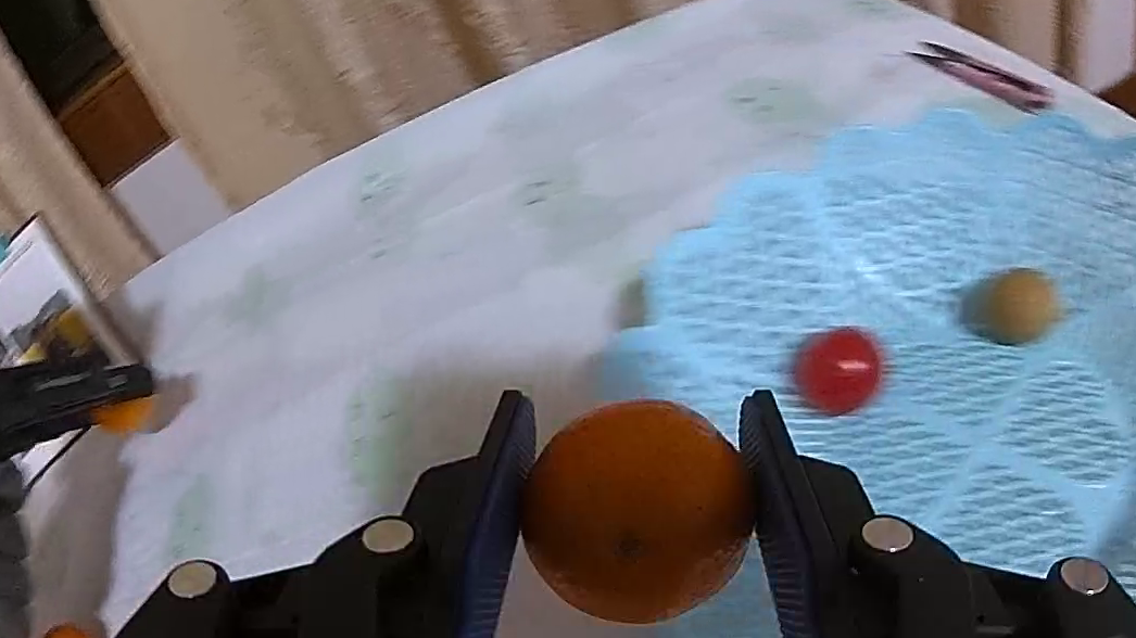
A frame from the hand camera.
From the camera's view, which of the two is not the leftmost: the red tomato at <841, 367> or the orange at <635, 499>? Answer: the red tomato
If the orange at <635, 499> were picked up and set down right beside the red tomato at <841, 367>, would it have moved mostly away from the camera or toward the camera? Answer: away from the camera
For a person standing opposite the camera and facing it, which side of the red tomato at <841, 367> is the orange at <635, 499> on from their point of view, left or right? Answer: right
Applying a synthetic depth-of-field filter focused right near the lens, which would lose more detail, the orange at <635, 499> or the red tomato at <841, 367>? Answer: the red tomato
